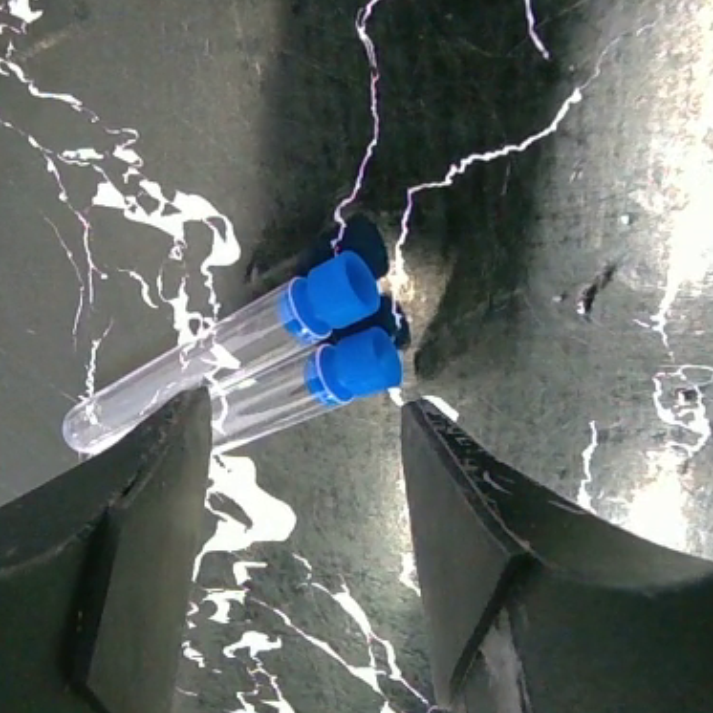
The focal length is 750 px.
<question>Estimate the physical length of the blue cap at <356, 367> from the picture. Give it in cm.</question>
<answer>about 1.9 centimetres</answer>
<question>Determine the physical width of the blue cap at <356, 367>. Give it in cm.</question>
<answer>about 1.2 centimetres</answer>
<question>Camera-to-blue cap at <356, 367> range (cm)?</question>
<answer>about 14.4 centimetres</answer>
